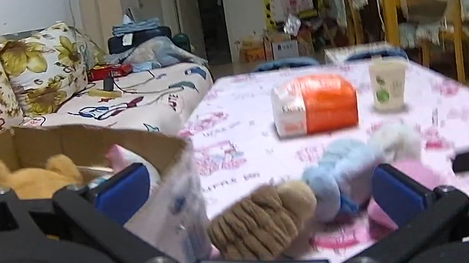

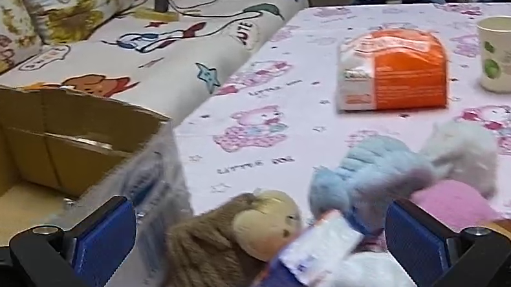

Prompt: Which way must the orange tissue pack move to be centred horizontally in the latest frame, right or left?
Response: left

